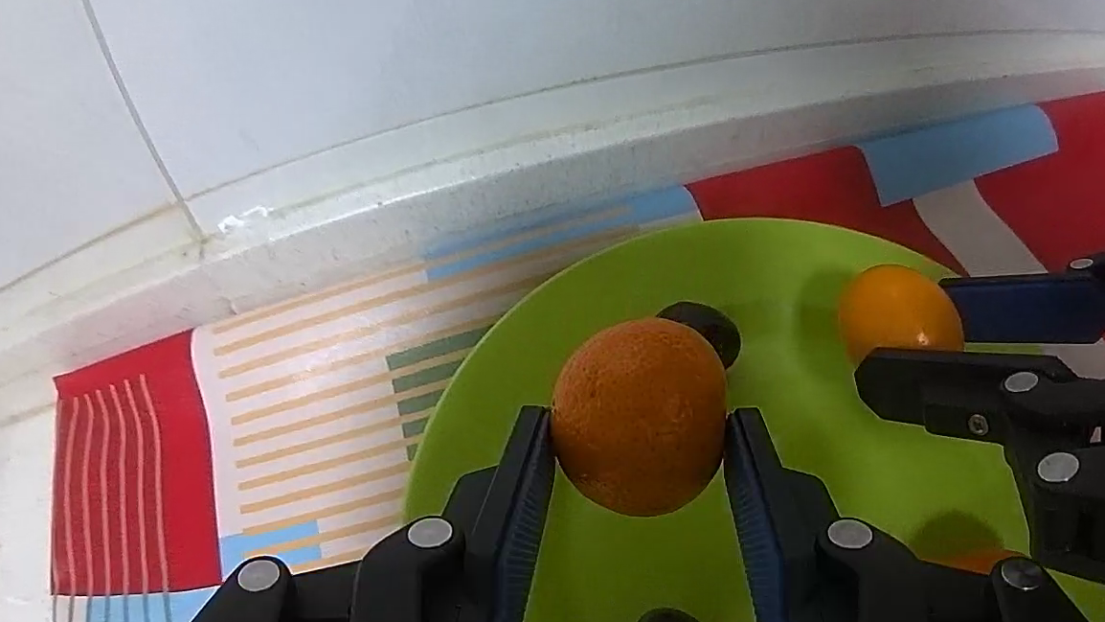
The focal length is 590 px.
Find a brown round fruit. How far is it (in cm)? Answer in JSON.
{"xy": [637, 412], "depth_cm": 10.0}
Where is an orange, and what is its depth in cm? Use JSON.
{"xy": [897, 309], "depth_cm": 13.4}
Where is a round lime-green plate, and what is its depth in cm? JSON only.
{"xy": [610, 564], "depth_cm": 14.7}
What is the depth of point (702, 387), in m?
0.106
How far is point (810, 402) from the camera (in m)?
0.182
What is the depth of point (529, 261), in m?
0.208
